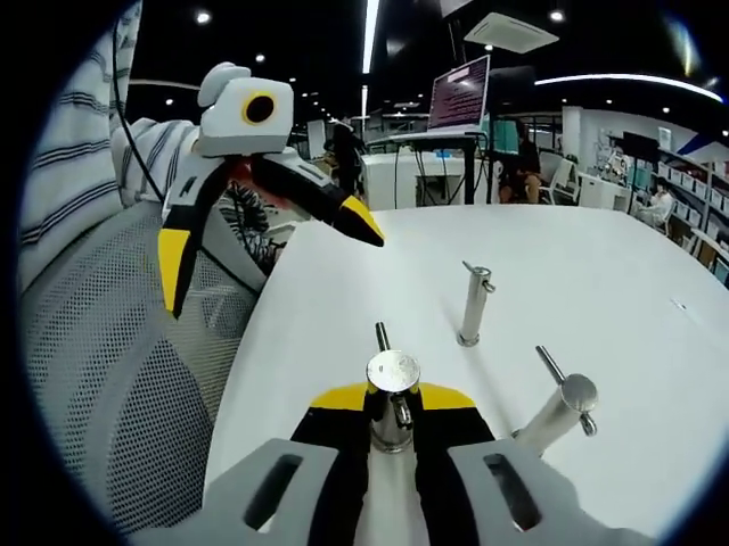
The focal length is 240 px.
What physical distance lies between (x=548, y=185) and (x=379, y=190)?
1.604 m

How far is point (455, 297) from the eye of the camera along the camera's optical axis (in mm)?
230

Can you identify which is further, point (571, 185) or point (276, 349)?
point (571, 185)

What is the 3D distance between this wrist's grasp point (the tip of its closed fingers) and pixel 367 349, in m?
0.058

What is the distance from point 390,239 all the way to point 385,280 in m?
0.120

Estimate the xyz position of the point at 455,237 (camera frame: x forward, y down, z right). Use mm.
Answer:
(360, -64, 116)

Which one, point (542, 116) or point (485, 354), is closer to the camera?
point (485, 354)

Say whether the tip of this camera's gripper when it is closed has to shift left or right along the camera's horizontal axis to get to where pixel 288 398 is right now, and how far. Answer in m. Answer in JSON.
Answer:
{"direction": "left", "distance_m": 0.068}

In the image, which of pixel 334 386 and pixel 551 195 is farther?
pixel 551 195

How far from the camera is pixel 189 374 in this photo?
5.75 inches

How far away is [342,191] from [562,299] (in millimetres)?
249

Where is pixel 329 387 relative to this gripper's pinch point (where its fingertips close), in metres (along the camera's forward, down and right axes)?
(0.027, 0.014, -0.039)

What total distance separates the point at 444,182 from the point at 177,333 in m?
2.226

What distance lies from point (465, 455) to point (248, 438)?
0.137 meters

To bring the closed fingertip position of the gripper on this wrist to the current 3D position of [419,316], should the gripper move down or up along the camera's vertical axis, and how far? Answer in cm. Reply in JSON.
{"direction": "up", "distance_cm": 2.7}

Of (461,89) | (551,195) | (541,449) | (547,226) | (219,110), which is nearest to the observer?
(541,449)

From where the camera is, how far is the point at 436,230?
1.282ft

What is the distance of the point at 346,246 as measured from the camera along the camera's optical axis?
358 mm

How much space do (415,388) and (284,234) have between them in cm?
108.4

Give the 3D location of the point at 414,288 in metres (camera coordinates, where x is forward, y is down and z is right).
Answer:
(0.249, 0.011, 0.035)

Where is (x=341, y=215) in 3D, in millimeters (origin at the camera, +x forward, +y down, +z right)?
(188, -50, -32)

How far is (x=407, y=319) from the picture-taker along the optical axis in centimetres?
21.0

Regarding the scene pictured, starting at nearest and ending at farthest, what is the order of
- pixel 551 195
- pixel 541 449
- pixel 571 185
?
pixel 541 449 → pixel 551 195 → pixel 571 185

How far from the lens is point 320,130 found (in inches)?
186.38

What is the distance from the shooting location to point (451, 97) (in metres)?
0.579

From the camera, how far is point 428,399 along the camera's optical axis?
0.298ft

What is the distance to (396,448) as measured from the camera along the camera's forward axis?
0.109 m
